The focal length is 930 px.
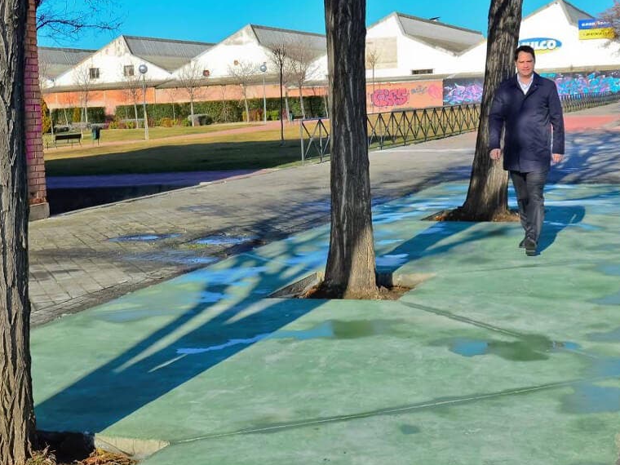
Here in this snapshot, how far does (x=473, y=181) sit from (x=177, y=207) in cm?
489

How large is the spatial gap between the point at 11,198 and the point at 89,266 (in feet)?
17.7

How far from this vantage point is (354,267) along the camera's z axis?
22.6 ft

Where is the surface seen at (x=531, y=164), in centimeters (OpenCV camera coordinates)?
(194, -60, 809)

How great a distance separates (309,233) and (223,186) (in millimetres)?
6579

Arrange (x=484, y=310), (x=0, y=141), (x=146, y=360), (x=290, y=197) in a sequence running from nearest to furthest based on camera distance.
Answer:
(x=0, y=141) < (x=146, y=360) < (x=484, y=310) < (x=290, y=197)

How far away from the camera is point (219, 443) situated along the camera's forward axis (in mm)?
3862

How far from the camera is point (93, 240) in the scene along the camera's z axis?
34.5 ft

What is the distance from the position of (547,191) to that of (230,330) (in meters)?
8.69

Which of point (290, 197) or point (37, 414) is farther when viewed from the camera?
point (290, 197)

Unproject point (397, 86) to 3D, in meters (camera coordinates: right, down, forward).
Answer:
(6.92, -11.49, 72.86)

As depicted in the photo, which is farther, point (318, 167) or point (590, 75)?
point (590, 75)

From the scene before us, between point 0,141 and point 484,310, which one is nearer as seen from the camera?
point 0,141

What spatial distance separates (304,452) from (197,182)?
14146 mm

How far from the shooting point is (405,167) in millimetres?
19439

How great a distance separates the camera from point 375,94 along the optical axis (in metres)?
73.8

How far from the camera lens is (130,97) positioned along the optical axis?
71339 millimetres

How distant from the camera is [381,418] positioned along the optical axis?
4.10m

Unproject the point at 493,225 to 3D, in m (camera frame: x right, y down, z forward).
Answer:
(1.98, -0.08, 10.04)

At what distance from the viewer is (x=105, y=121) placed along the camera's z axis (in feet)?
223

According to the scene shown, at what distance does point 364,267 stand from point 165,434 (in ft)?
10.3

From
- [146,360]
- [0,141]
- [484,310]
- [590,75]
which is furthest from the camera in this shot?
[590,75]

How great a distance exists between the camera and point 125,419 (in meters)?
4.18
